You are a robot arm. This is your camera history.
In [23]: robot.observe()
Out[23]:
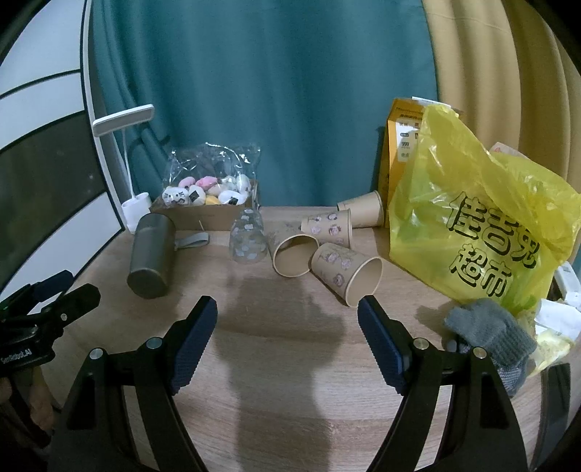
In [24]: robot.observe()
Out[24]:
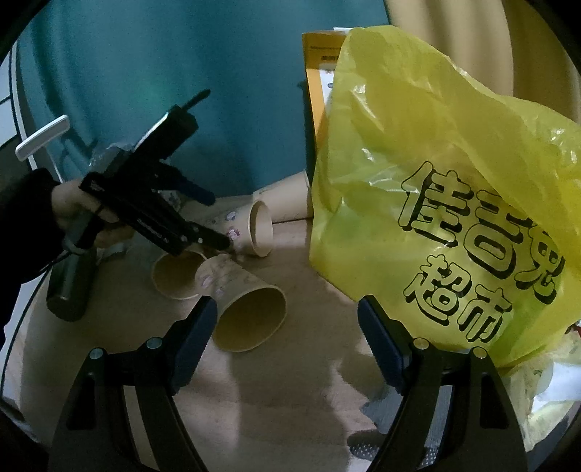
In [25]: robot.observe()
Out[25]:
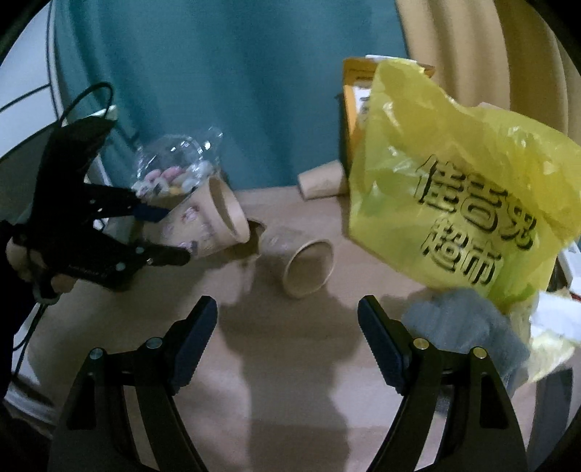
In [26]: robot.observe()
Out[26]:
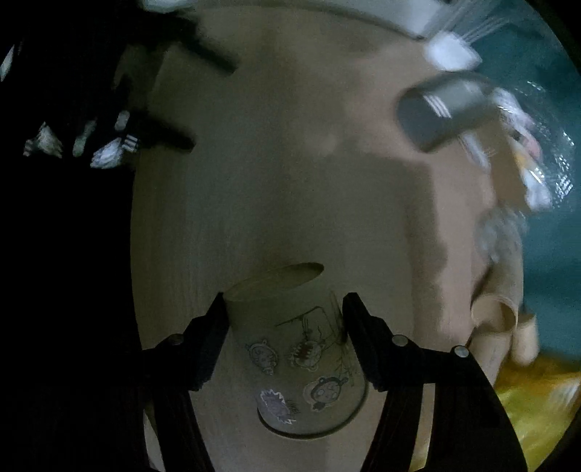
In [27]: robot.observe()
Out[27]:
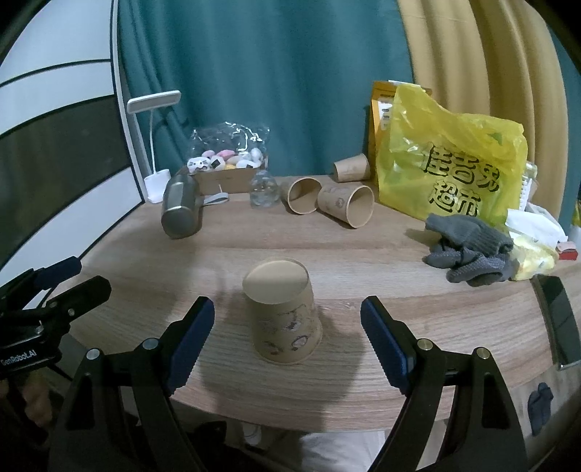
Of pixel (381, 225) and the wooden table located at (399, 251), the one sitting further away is pixel (381, 225).
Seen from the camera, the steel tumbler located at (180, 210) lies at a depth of 14.1 inches.
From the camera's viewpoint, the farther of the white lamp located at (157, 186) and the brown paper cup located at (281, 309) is the white lamp.
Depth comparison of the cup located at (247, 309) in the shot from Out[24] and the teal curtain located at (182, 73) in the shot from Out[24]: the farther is the teal curtain.
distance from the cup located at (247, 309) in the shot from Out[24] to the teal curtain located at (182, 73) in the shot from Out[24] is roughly 15.2 inches
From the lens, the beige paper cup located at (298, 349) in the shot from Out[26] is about 3.2 inches away.
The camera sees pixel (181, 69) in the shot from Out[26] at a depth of 5.7 inches.
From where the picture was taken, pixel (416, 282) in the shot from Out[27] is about 9.7 inches away.
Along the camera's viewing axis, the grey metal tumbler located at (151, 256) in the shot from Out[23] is 11.9 inches out.
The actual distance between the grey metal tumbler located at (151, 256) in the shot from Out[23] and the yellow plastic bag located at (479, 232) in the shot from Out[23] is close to 19.0 inches.
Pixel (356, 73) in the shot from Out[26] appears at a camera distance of 7.2 inches.
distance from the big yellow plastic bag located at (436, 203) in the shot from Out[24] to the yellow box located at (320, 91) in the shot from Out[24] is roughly 7.3 inches
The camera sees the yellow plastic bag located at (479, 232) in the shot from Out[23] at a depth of 8.9 inches.
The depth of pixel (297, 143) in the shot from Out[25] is 16.3 inches.
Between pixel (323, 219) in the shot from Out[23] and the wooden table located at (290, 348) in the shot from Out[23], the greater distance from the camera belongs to pixel (323, 219) in the shot from Out[23].
